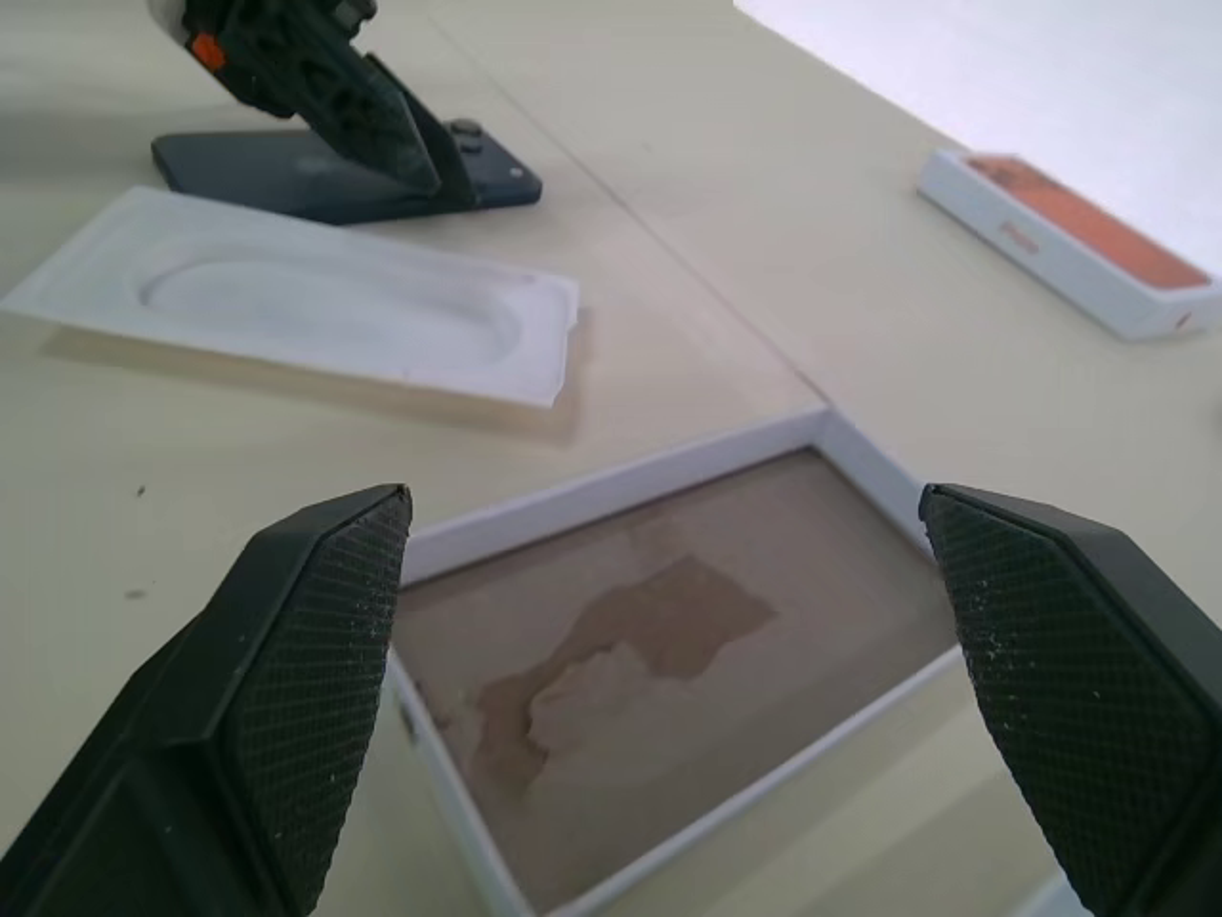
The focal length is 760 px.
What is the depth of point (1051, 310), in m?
0.437
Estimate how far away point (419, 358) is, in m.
0.265
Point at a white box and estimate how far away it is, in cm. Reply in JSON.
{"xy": [1114, 272], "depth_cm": 42.7}
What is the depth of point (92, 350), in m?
0.242
